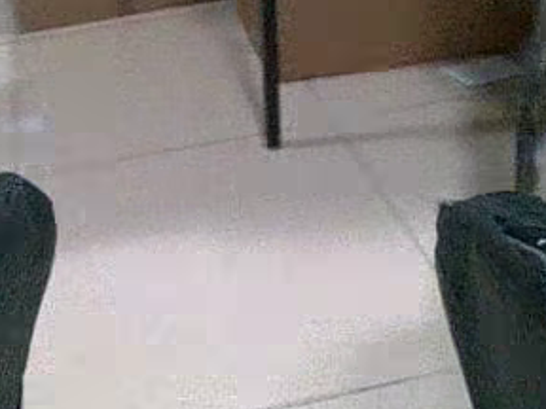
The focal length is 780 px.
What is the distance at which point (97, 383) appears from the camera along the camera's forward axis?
887 millimetres

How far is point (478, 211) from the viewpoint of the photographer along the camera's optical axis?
90mm

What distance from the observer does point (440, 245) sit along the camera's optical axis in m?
0.102

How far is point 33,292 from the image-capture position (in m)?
0.088

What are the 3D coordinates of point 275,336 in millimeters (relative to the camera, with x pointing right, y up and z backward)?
(1, -157, -940)

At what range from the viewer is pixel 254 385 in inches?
34.97

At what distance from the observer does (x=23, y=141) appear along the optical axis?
127.5 centimetres

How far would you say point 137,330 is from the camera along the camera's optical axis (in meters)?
0.948

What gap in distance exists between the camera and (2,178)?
0.311ft

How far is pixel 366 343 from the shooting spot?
3.058ft
